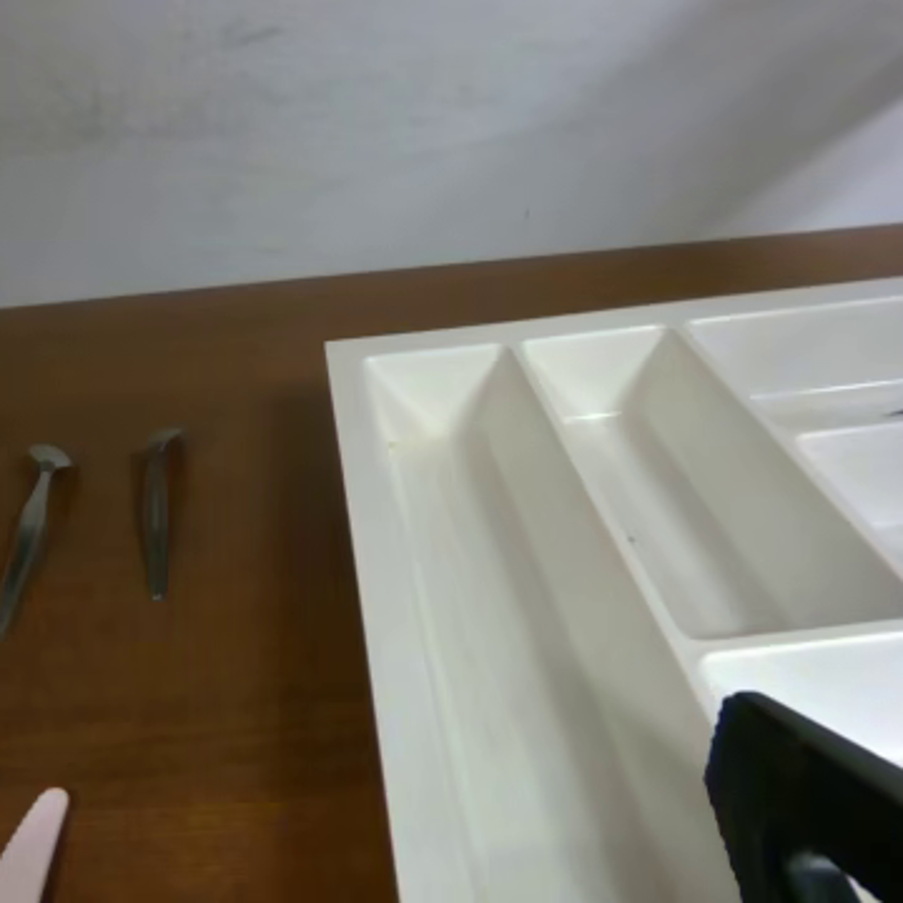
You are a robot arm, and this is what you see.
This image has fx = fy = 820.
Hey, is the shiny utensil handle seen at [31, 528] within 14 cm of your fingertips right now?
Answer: No.
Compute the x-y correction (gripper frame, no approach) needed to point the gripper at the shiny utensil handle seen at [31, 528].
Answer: 14.6 cm to the left, 13.4 cm down.
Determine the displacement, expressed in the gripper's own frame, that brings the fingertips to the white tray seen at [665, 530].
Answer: 14.7 cm to the right, 11.6 cm down, 23.7 cm forward.
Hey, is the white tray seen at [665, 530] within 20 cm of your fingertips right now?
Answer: No.
